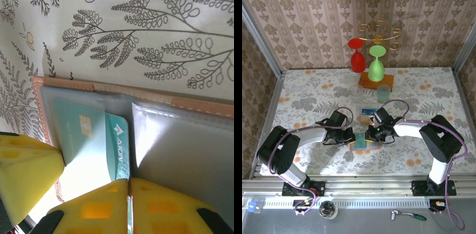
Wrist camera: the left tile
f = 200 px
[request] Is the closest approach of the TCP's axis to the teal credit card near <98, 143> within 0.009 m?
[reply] No.
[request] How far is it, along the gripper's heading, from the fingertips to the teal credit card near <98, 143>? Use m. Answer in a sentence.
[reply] I'd say 0.017 m.
